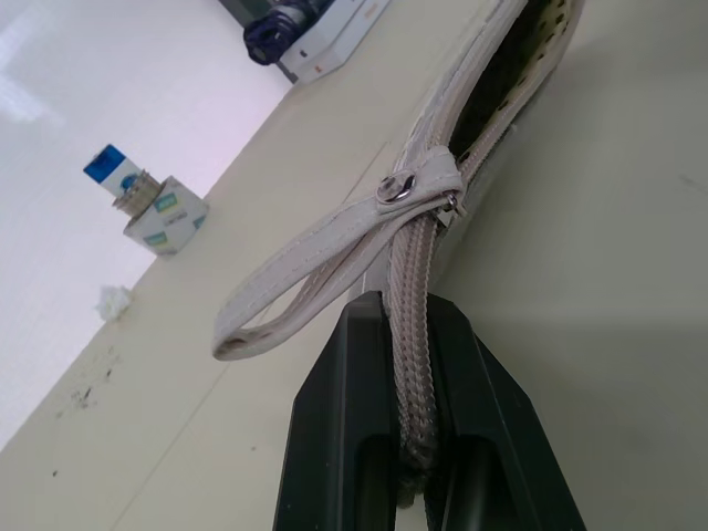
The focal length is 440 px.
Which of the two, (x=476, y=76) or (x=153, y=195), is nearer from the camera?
(x=476, y=76)

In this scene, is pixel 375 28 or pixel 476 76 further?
pixel 375 28

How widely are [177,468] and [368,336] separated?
253mm

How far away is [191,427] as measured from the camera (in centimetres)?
28.4

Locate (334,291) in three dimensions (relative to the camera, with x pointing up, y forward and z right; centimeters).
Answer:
(-0.5, 9.2, -0.4)

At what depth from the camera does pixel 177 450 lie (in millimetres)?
280

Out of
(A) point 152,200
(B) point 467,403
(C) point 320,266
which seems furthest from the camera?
(A) point 152,200

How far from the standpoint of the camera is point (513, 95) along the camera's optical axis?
113 mm

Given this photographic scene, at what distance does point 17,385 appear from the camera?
55.1cm

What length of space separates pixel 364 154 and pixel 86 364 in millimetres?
444

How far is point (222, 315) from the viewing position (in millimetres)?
94

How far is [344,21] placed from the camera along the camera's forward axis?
0.548 meters

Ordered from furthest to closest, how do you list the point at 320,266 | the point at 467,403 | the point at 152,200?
the point at 152,200 → the point at 320,266 → the point at 467,403

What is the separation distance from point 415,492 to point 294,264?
0.046m

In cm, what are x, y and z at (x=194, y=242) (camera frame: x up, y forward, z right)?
(2.9, 53.5, -19.6)

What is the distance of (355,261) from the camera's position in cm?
8.6

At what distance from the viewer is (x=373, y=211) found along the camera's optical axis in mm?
80

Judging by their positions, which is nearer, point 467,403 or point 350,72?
point 467,403

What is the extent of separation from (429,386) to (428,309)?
0.053 ft

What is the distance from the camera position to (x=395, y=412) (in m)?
0.061

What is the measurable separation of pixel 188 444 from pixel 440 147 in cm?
26.5

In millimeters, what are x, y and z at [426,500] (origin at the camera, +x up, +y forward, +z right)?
(-36, 66, 11)

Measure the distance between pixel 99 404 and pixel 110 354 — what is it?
0.087 metres
